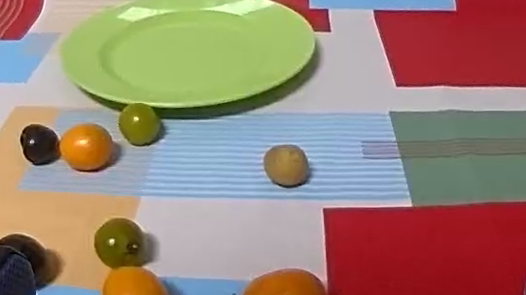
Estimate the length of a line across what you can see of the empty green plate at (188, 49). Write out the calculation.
Physical size ≈ 21.5 cm
Opposite edges: (60, 59), (316, 41)
Apparent size = √((316 - 60)² + (59 - 41)²) = 257 px
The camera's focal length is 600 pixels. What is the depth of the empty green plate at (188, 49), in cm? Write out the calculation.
Distance from the camera = focal length × physical size / apparent size = 600 × 21.5 / 257 = 50.2 cm
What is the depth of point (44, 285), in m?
0.288
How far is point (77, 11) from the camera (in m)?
0.601
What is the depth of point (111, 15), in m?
0.555
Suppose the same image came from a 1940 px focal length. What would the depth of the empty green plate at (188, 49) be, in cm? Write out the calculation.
Distance from the camera = focal length × physical size / apparent size = 1940 × 21.5 / 257 = 162.3 cm
